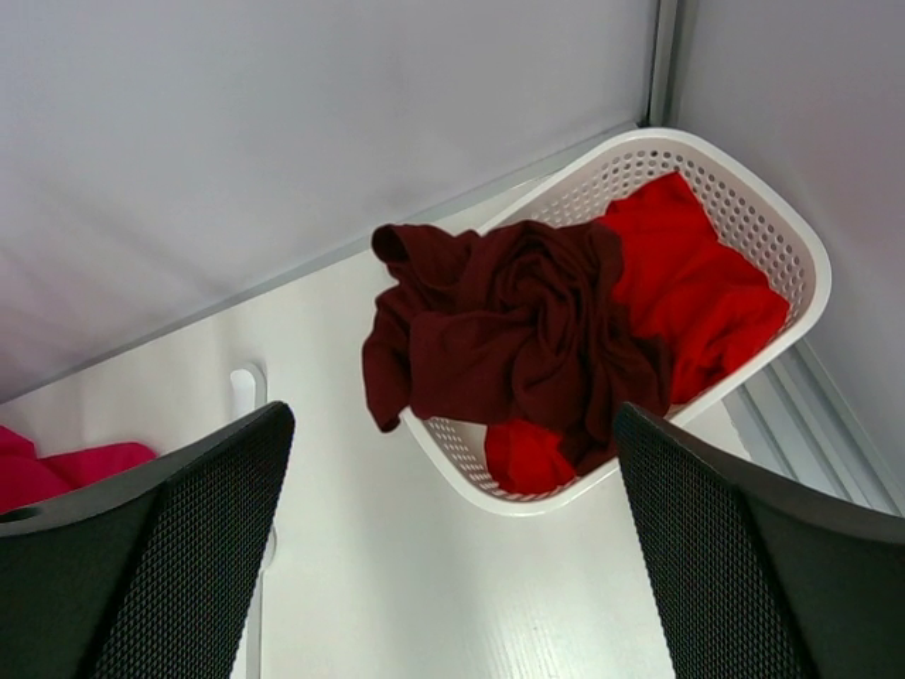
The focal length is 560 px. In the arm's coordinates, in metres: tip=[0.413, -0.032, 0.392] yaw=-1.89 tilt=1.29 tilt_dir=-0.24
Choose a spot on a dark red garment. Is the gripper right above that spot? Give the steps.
Dark red garment: pixel (501, 326)
Where the gripper would land: (566, 519)
Error right in the image ≈ -0.032 m
Error up in the image ≈ 0.137 m
Image right, in the arm's axes = (cos(yaw), sin(yaw)) = (cos(-1.89), sin(-1.89)) = (-0.314, -0.949)
Image up, in the arm's axes = (-sin(yaw), cos(yaw)) = (0.949, -0.314)
Move = error right * image right + error up * image up = -0.032 * (-0.314, -0.949) + 0.137 * (0.949, -0.314) = (0.140, -0.013) m
Goal = tip + move = (0.413, -0.032) + (0.140, -0.013) = (0.553, -0.045) m
Length of the move = sqrt(0.140^2 + (-0.013)^2) = 0.141 m
Lined up (within 0.02 m)? 0.141 >= 0.02, so no
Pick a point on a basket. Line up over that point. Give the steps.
Basket: pixel (755, 222)
Where the gripper would land: (566, 519)
Error right in the image ≈ 0.183 m
Error up in the image ≈ 0.234 m
Image right, in the arm's axes = (cos(yaw), sin(yaw)) = (cos(-1.89), sin(-1.89)) = (-0.314, -0.949)
Image up, in the arm's axes = (-sin(yaw), cos(yaw)) = (0.949, -0.314)
Move = error right * image right + error up * image up = 0.183 * (-0.314, -0.949) + 0.234 * (0.949, -0.314) = (0.165, -0.247) m
Goal = tip + move = (0.413, -0.032) + (0.165, -0.247) = (0.578, -0.279) m
Length of the move = sqrt(0.165^2 + (-0.247)^2) = 0.297 m
Already lined up (within 0.02 m)? 0.297 >= 0.02, so no
